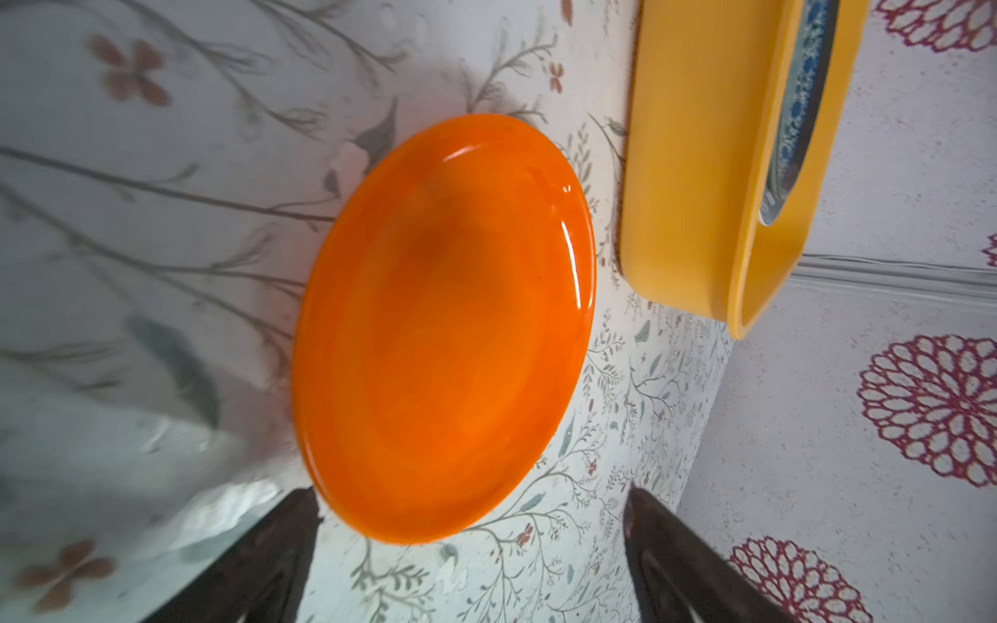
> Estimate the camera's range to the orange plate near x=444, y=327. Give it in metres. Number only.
0.130
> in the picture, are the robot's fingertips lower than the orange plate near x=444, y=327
yes
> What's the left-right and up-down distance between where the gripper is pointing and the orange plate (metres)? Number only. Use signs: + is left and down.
0.008, -0.023
